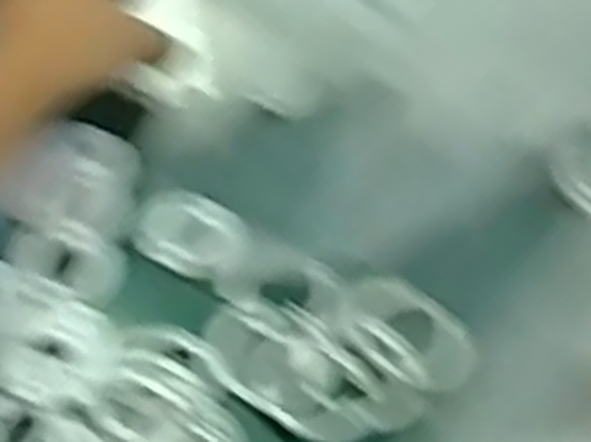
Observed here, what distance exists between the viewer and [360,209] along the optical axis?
52.3 cm

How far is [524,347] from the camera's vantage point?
0.452m

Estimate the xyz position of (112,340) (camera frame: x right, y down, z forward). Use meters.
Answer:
(-0.083, 0.054, 0.461)

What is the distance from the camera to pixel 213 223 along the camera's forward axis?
1.665 feet

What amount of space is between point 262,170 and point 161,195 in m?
0.052

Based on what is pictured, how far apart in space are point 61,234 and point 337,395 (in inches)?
5.99

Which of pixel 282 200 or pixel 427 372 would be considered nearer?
pixel 427 372

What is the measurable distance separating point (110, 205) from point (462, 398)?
192 mm

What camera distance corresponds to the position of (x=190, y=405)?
1.461 feet

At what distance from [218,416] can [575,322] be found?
156mm

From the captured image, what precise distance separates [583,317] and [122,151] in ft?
0.796

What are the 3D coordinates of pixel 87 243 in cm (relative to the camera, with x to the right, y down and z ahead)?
(-10.0, 1.1, 49.3)

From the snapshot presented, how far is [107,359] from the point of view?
1.484 feet

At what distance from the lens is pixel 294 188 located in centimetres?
52.3

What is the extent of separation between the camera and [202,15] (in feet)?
1.884

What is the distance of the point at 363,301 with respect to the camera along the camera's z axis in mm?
489

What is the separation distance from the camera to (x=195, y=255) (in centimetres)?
50.0

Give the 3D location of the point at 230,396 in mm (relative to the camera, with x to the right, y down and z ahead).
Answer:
(-28, 78, 453)

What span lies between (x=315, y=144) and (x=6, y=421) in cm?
21.4
